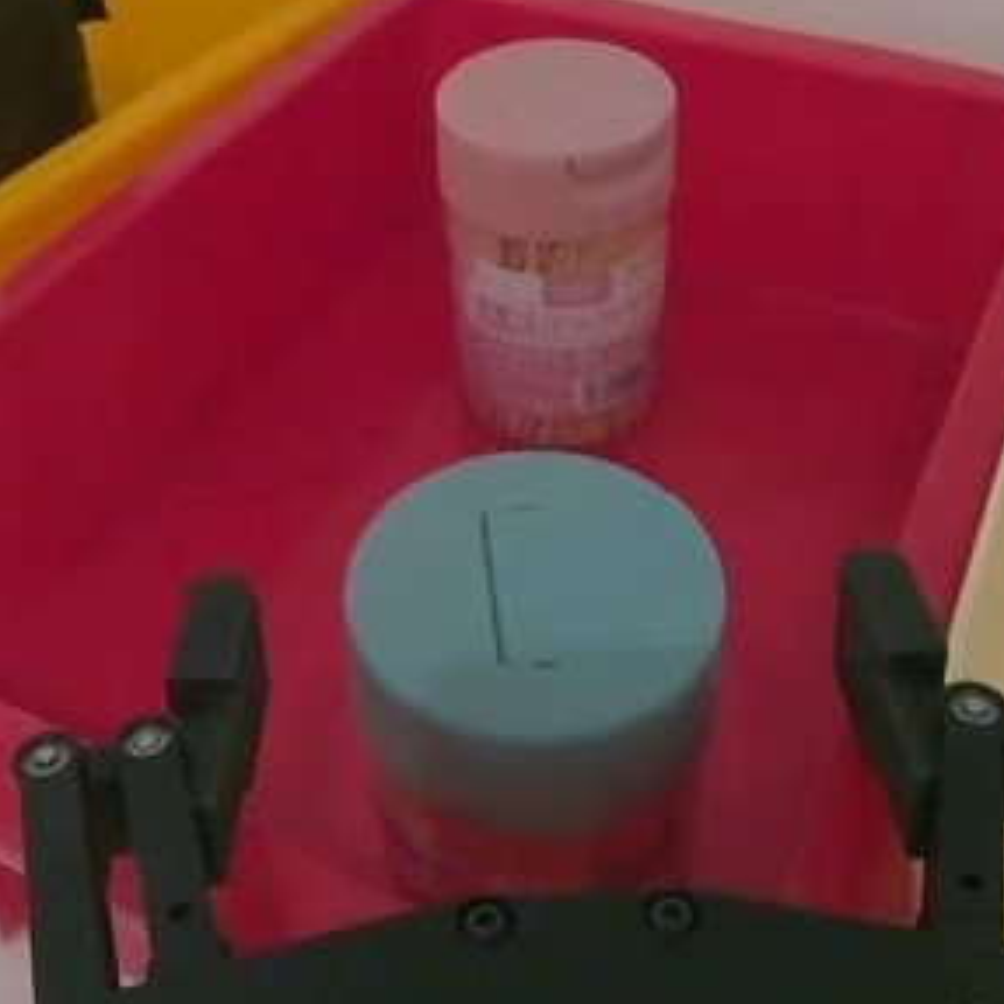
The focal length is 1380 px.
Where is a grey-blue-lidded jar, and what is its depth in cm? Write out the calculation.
Pixel: (540, 603)
Endpoints: (355, 683), (714, 660)
Apparent size = √((714 - 355)² + (683 - 660)²) = 360 px
Physical size ≈ 4.5 cm
Distance = focal length · physical size / apparent size = 1380 · 4.5 / 360 = 17.2 cm
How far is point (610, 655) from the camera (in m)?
0.169
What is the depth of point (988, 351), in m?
0.231
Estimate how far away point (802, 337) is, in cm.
34.1
